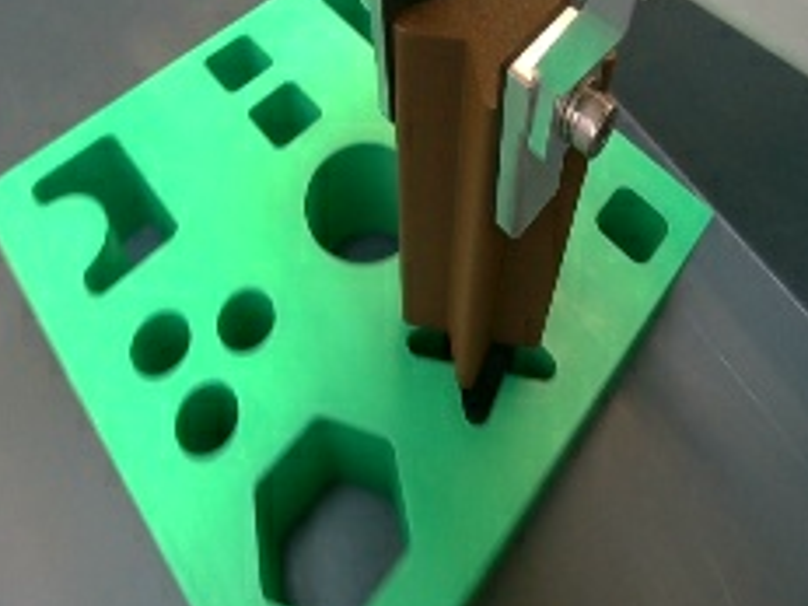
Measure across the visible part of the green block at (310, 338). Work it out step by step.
Physical span ≈ 24.1 cm
Edges: (36, 156), (537, 490)
Apparent span = √((537 - 36)² + (490 - 156)²) = 602 px
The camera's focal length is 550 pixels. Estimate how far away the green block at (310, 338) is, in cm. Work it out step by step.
Depth = focal length · physical span / apparent span = 550 · 24.1 / 602 = 22.0 cm
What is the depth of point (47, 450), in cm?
23.4
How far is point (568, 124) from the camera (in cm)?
11.1
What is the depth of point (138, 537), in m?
0.22
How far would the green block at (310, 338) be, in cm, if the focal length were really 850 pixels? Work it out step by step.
Depth = focal length · physical span / apparent span = 850 · 24.1 / 602 = 34.0 cm
